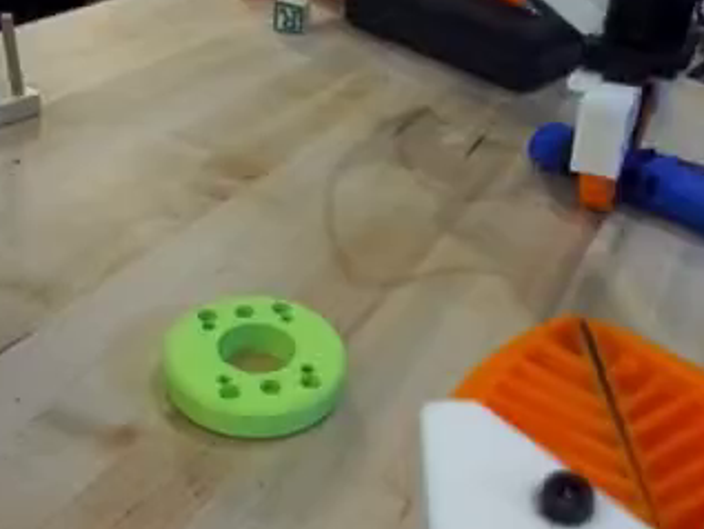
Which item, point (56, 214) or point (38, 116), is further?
point (38, 116)

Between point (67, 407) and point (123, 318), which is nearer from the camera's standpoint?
point (67, 407)

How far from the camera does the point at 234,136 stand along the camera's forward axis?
0.628 m

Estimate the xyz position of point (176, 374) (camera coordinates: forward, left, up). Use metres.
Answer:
(0.377, 0.081, -0.051)

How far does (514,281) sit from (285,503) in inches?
9.13

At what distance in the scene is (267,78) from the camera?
0.733m

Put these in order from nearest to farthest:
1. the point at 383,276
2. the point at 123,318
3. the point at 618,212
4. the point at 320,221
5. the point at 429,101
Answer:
the point at 123,318 → the point at 383,276 → the point at 320,221 → the point at 618,212 → the point at 429,101

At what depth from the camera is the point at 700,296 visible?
52.5cm

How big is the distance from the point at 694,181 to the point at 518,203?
0.127m

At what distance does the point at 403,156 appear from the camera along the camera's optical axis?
0.637m

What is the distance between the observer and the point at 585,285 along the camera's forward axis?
518 millimetres

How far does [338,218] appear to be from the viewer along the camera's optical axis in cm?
54.7

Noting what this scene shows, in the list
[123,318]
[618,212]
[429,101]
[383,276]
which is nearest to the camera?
[123,318]

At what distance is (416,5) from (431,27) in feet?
0.089

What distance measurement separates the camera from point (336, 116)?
68.4 centimetres

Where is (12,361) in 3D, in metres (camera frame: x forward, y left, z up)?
(0.397, 0.164, -0.047)

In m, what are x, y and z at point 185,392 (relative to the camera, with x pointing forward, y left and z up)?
(0.370, 0.076, -0.058)

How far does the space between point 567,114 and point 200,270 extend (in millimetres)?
429

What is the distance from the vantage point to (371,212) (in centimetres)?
56.2

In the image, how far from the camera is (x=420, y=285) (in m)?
0.495

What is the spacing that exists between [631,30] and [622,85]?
3.6 cm

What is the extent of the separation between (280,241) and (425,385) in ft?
0.488

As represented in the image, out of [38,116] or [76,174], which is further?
[38,116]
